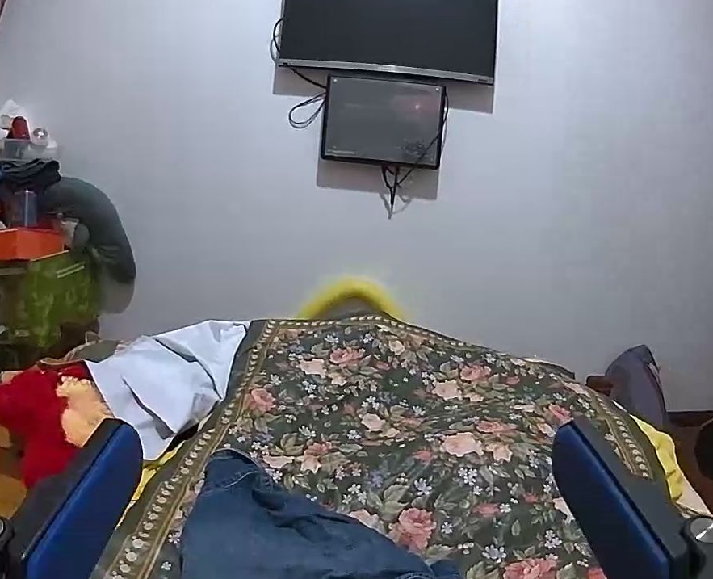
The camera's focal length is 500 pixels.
the surface at x=237, y=80/the surface at x=466, y=431 farther from lens: the surface at x=237, y=80
the surface at x=103, y=71 depth: 1.62 meters
spatial distance the surface at x=60, y=45 to the surface at x=304, y=182: 1.21 meters
line length the surface at x=440, y=312 to the surface at x=237, y=80: 1.12 meters
